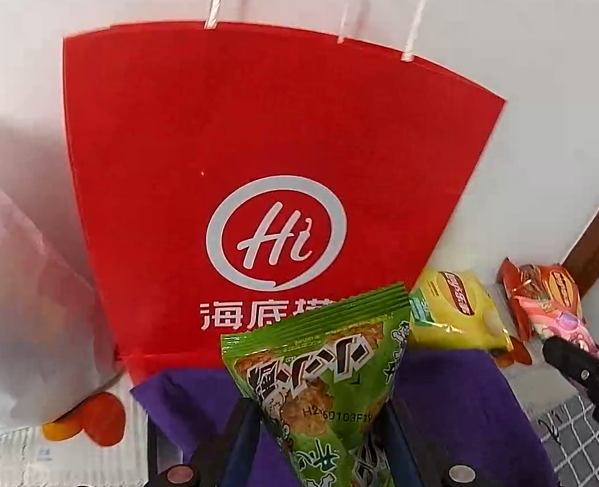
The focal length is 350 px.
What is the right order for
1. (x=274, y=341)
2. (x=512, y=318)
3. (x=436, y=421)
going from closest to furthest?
(x=274, y=341), (x=436, y=421), (x=512, y=318)

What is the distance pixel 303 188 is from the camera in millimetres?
191

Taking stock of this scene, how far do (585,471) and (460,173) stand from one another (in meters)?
0.376

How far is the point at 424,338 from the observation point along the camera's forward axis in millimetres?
327

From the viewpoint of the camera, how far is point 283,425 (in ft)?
0.303

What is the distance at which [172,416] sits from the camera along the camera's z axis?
0.714 ft

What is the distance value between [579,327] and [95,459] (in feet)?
1.190

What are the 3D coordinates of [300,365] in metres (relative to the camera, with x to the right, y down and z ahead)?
(0.000, 0.035, 0.097)

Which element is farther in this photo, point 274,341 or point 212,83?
point 212,83

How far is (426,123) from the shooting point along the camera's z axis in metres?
0.177

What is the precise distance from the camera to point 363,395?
93 millimetres

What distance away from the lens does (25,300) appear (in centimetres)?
17.4

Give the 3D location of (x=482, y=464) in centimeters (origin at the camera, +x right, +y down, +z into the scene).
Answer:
(16.9, 19.5, 24.4)

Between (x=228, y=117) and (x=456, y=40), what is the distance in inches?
9.08

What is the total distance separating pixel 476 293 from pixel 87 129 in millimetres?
422

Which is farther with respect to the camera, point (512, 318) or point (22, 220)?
point (512, 318)

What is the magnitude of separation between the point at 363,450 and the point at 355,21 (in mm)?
279

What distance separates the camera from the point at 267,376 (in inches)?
3.90

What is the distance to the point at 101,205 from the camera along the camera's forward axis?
16.3 centimetres

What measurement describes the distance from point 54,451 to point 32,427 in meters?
0.033

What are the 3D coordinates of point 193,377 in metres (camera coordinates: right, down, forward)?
(-0.084, 0.101, 0.250)

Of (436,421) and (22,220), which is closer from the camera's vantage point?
(22,220)

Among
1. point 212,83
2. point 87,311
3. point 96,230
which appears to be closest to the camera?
point 212,83
